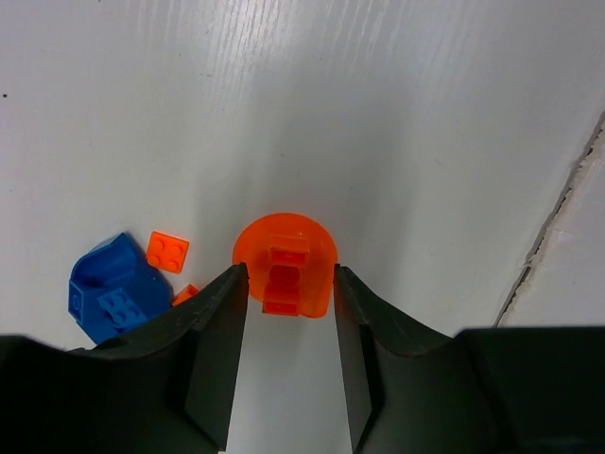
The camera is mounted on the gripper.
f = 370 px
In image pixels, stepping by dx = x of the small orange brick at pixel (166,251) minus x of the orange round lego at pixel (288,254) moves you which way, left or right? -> left
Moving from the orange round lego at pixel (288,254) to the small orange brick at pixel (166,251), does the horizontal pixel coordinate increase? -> no
